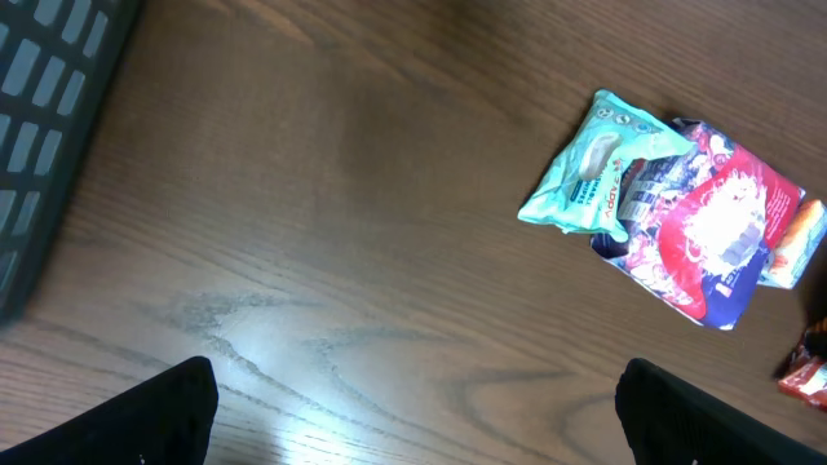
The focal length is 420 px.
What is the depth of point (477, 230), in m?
0.339
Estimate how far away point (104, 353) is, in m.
0.292
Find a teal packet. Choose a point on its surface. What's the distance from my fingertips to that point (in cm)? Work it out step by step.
Where the fingertips would meet: at (411, 382), depth ≈ 9.5 cm
Teal packet: at (573, 202), depth ≈ 31.5 cm
Forward = object depth − fingertip depth = 31.5 − 9.5 = 22.0 cm
Right of the fingertips ≈ 11.9 cm
Down from the fingertips ≈ -5.7 cm
Total distance = √(forward² + right² + down²) = √(22.0² + 11.9² + (-5.7)²) = 25.7 cm
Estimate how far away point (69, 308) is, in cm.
28.7
